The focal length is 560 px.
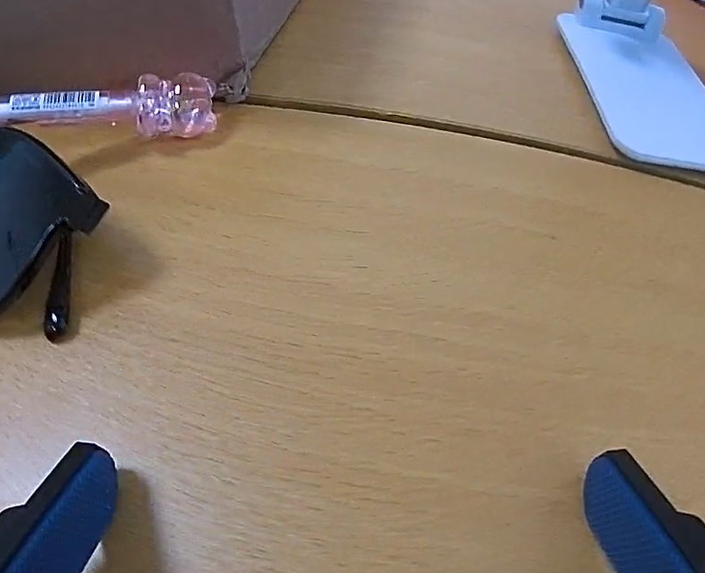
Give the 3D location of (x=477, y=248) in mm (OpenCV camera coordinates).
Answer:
(36, -11, 159)

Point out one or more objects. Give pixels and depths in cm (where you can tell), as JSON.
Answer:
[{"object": "pink pen", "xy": [20, 110], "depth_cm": 15.9}, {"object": "white phone stand", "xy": [661, 6]}]

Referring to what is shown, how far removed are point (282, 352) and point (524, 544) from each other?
0.245ft

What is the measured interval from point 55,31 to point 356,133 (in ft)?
0.407

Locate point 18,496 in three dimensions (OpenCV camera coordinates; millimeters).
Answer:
(-82, 52, 111)

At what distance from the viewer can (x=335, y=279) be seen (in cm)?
15.2

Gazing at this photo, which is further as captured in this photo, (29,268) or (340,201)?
(340,201)

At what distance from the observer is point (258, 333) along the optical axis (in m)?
0.141

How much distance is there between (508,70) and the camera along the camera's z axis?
21.7cm

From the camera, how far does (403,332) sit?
0.142m

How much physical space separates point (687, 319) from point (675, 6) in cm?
26.7

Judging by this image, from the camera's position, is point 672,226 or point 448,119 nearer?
point 672,226

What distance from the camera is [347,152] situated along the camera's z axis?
0.183 metres

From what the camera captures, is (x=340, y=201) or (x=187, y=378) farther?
(x=340, y=201)

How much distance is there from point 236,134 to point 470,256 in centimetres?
9.3

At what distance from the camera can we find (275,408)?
12.9cm

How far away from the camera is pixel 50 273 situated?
0.498ft

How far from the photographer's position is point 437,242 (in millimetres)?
159
